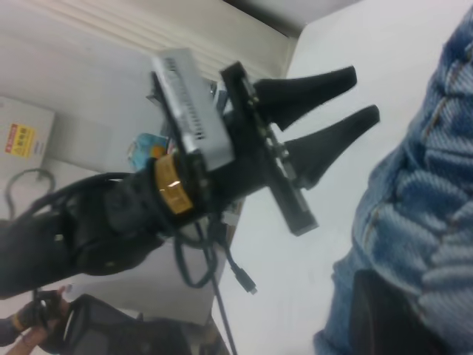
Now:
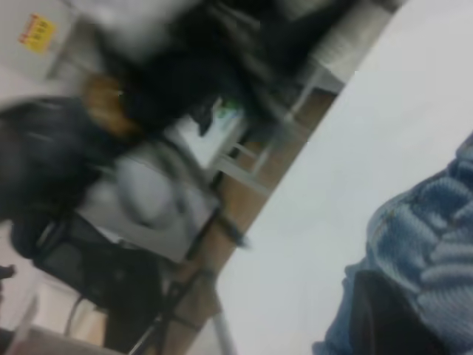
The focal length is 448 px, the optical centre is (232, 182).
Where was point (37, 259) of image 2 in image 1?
[64, 351]
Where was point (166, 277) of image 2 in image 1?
[193, 342]
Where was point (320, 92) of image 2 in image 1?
hidden
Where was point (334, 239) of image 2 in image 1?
[287, 234]
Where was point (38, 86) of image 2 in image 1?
[32, 188]
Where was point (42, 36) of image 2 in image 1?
[24, 141]
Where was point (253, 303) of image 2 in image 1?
[239, 314]
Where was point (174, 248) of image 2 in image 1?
[195, 311]
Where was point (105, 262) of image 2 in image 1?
[129, 340]
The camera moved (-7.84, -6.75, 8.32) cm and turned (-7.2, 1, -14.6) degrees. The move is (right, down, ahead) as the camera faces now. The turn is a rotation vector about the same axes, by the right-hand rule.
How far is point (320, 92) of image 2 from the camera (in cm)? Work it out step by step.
Match in image 1: hidden, so can't triangulate
Estimated depth: about 266.0 cm
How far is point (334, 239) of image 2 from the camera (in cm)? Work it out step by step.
Match in image 1: (287, 234)
Lens distortion: small
Corrected for the turn = (287, 234) rotated by (7.2, -1, 14.6) degrees = (271, 189)
Disparity in x = 271 - 334 = -63 px
Pixels from centre = 271 - 232 = 39 px
Depth = (focal length * move right - pixels from centre * move ahead) / disparity = (448 * (-7.84) - 39 * 8.32) / (-63) = (-3512.32 - 324.48) / (-63) = -3836.8 / (-63) = 60.9 cm
